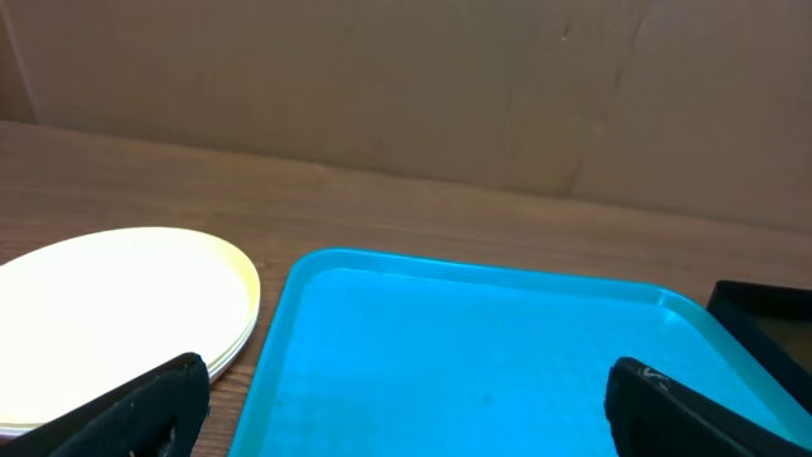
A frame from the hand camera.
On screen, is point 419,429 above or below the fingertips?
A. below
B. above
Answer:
A. below
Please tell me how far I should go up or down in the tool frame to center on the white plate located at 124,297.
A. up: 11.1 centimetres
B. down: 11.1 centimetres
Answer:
B. down: 11.1 centimetres
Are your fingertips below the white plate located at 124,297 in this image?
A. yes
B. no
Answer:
A. yes
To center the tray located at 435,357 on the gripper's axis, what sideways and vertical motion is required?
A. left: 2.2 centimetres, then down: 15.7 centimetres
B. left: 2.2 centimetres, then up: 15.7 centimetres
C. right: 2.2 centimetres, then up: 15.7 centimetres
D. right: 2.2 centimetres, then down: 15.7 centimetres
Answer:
D. right: 2.2 centimetres, then down: 15.7 centimetres
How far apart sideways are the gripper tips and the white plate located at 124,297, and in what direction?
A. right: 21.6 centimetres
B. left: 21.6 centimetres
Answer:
B. left: 21.6 centimetres
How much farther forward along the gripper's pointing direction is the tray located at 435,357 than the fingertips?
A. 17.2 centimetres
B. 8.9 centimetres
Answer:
A. 17.2 centimetres
